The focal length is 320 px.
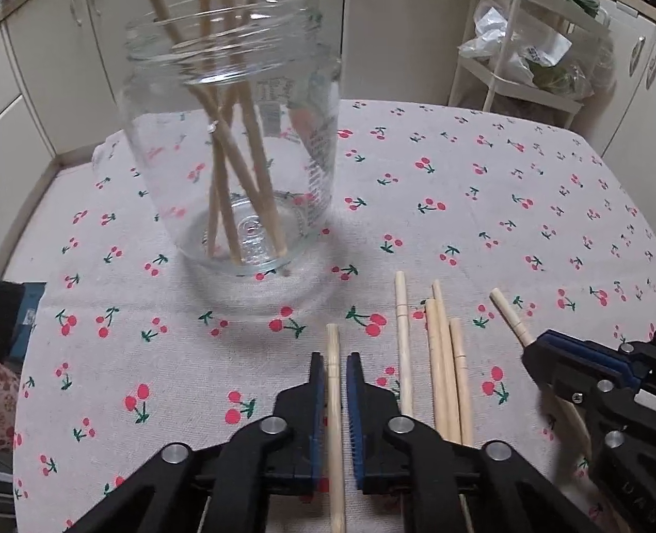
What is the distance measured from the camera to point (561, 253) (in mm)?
170

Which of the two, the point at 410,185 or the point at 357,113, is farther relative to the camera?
the point at 357,113

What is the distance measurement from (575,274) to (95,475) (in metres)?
0.284

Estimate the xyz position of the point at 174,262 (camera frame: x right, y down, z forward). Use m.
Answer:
(-0.080, -0.003, 0.154)

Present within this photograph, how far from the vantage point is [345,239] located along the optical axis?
0.168 metres

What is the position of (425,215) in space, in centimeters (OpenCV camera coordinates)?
(5.7, -3.1, 18.1)

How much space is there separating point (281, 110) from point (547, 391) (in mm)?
165

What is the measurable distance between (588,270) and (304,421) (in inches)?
8.02

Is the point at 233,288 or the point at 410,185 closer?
the point at 233,288

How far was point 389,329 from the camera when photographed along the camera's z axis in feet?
0.455

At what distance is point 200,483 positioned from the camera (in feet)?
0.197

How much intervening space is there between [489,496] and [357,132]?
0.234 metres

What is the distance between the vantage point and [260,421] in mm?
79

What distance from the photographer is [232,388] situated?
0.120 m

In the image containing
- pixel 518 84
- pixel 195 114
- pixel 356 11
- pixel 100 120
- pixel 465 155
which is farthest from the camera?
pixel 100 120

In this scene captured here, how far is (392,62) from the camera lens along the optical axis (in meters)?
0.791

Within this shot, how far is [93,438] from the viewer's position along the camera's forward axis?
0.097 metres

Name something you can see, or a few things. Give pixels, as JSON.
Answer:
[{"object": "glass jar", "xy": [235, 154]}]
